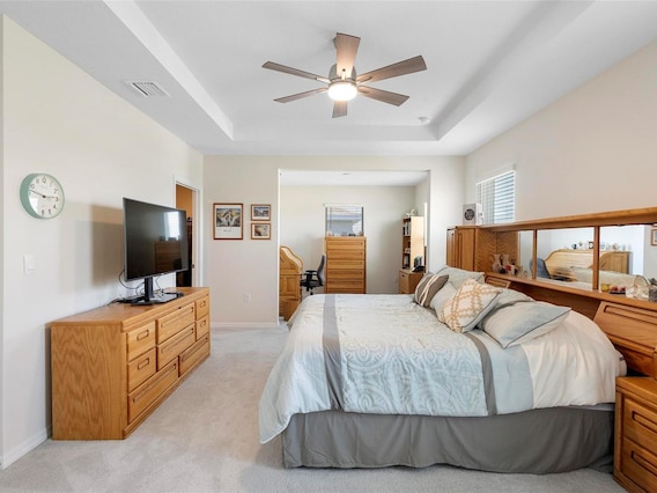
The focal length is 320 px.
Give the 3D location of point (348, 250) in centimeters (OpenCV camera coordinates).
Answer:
(42, 9, 678)

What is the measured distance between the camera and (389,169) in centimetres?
465

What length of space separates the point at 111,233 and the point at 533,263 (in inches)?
142

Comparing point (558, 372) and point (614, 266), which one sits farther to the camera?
point (614, 266)

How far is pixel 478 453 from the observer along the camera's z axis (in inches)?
70.8

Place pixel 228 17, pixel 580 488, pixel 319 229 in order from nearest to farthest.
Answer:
1. pixel 580 488
2. pixel 228 17
3. pixel 319 229

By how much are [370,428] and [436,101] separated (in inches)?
120

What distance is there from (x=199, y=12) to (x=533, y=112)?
2958 mm

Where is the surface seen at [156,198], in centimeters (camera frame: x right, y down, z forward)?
(-185, -52, 347)

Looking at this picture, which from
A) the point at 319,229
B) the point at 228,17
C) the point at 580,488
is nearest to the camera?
the point at 580,488

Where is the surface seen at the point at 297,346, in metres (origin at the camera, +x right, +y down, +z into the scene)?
(-0.18, 0.57, 1.85)

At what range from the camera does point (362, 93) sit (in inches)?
95.7

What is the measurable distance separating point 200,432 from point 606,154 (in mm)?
3424

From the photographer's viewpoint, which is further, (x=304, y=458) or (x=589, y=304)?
(x=589, y=304)

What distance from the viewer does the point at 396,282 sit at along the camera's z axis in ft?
23.6

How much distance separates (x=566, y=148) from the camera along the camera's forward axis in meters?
2.71

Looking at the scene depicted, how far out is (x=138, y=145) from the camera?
3.11 m

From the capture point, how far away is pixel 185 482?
172 cm

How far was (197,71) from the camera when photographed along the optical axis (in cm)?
272

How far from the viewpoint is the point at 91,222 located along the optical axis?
8.18ft

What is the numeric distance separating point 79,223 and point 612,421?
3644 mm

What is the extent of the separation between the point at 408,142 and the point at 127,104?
3056mm

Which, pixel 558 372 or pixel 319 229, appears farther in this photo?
pixel 319 229
